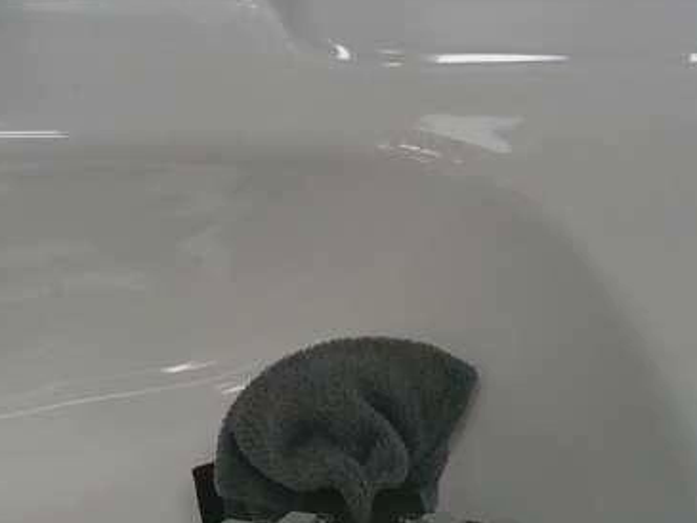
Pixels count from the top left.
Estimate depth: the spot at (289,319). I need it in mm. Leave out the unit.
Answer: 261
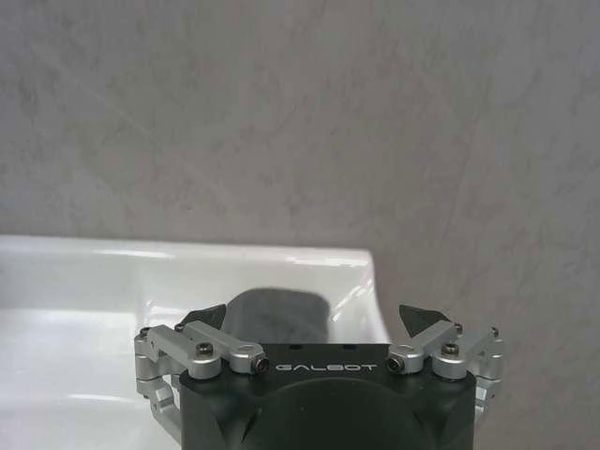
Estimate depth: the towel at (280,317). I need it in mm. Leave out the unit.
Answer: 292
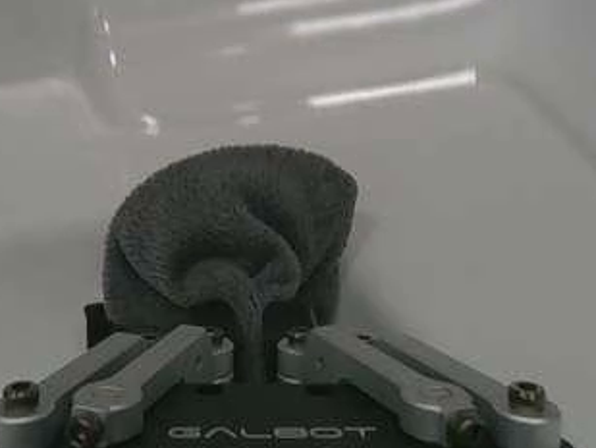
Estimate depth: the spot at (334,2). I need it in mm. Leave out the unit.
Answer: 313
